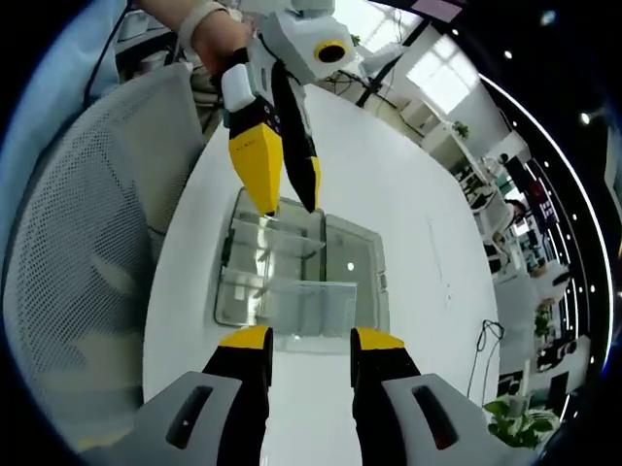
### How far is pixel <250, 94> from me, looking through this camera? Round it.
The camera is 3 inches from pixel <250, 94>.

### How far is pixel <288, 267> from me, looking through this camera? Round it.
The camera is 11 inches from pixel <288, 267>.

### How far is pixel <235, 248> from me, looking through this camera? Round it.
The camera is 10 inches from pixel <235, 248>.

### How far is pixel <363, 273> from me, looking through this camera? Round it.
The camera is 12 inches from pixel <363, 273>.

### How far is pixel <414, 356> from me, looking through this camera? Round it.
The camera is 12 inches from pixel <414, 356>.

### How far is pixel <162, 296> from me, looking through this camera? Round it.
The camera is 7 inches from pixel <162, 296>.

